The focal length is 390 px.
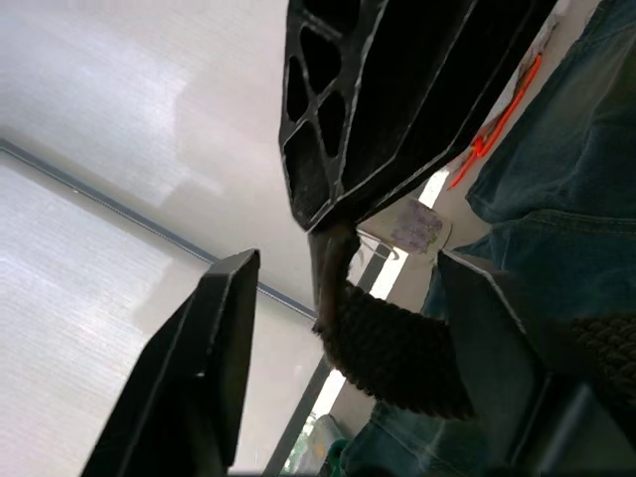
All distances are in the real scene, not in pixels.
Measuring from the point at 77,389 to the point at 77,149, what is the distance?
1.571 ft

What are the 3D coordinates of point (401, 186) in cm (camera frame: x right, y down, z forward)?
(1.6, -1.0, 7.4)

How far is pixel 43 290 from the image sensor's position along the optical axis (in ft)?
2.513

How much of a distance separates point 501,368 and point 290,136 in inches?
2.44

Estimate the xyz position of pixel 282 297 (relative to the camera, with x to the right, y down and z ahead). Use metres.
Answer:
(-0.070, 0.116, 0.776)

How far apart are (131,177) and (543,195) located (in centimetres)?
75.6

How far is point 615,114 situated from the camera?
0.273 metres

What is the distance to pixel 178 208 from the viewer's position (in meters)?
0.798

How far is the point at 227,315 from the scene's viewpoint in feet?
0.230

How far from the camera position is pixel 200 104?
0.820m

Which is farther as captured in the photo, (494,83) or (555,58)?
(555,58)

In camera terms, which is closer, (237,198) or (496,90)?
(496,90)

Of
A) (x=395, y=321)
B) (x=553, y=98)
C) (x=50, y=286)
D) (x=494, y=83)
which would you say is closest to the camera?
(x=494, y=83)

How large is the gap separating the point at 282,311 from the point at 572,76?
0.589 meters

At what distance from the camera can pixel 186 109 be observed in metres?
0.818

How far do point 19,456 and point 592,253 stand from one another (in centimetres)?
95.4

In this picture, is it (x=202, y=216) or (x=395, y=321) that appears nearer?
(x=395, y=321)

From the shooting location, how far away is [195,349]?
6.2cm

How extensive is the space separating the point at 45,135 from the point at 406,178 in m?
0.964

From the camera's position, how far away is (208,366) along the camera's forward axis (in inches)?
2.37

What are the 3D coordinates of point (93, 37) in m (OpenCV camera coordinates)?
(-0.465, -0.419, 0.802)

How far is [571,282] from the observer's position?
24.5 centimetres

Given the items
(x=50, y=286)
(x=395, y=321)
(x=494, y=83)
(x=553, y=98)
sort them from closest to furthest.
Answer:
(x=494, y=83)
(x=395, y=321)
(x=553, y=98)
(x=50, y=286)
